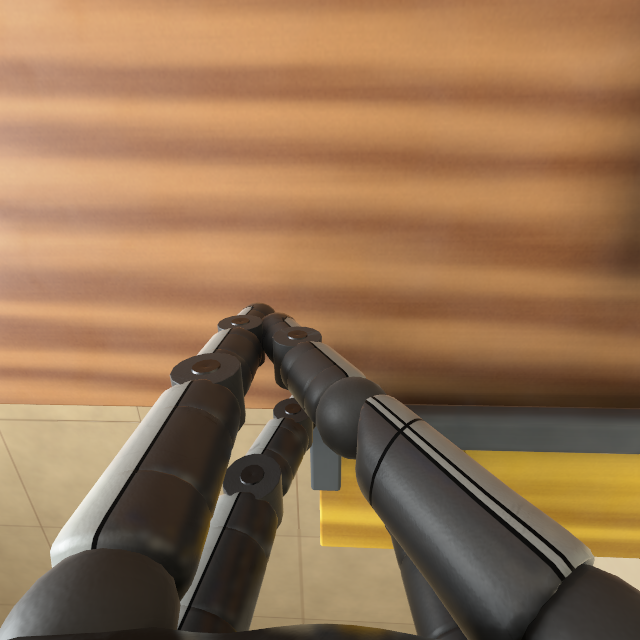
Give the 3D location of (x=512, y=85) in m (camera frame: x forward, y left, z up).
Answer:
(0.141, -0.087, 0.106)

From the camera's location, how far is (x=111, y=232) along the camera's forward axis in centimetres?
17.1

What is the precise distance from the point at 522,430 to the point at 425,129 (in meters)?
0.159

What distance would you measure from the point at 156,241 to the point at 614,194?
0.780 ft

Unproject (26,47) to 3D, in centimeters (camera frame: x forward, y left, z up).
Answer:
(14.4, 13.6, 12.6)

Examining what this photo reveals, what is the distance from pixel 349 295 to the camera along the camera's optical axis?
17.7cm

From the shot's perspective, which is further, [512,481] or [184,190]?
[512,481]

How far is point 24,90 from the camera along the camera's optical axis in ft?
0.492

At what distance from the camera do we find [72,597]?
0.113 ft

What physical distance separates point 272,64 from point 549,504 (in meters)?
0.293

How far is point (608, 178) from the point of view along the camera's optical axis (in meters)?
0.152

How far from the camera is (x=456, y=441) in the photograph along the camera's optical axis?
0.548ft

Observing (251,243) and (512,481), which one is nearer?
(251,243)

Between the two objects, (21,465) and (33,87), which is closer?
(33,87)

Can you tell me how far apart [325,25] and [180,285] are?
144 mm

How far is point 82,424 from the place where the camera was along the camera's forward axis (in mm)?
1227

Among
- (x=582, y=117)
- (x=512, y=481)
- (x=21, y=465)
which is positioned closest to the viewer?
(x=582, y=117)

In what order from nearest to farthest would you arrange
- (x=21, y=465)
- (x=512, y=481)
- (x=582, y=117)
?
(x=582, y=117) < (x=512, y=481) < (x=21, y=465)

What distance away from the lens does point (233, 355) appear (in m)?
0.090

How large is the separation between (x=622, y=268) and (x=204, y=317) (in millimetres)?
233

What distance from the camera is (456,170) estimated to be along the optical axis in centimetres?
15.3

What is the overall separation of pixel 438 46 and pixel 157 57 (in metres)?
0.127

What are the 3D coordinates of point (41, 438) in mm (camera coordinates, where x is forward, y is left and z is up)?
(1260, 1130, -481)
